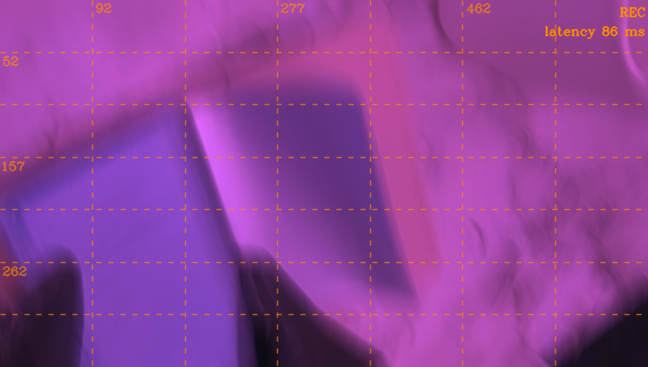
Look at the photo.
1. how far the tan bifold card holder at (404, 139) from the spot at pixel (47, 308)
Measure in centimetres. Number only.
20
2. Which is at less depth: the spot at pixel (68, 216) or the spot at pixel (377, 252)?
spot at pixel (68, 216)
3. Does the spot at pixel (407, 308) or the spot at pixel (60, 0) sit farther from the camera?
spot at pixel (407, 308)
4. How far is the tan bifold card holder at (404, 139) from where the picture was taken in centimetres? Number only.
29
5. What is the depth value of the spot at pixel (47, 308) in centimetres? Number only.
11
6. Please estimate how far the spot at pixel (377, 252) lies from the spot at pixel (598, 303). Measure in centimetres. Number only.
21
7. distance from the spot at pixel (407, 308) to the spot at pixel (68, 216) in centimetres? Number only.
17
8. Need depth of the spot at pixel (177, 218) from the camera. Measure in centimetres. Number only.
23
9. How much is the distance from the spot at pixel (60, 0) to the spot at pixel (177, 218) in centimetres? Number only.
7
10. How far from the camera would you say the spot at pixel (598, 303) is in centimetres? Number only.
43
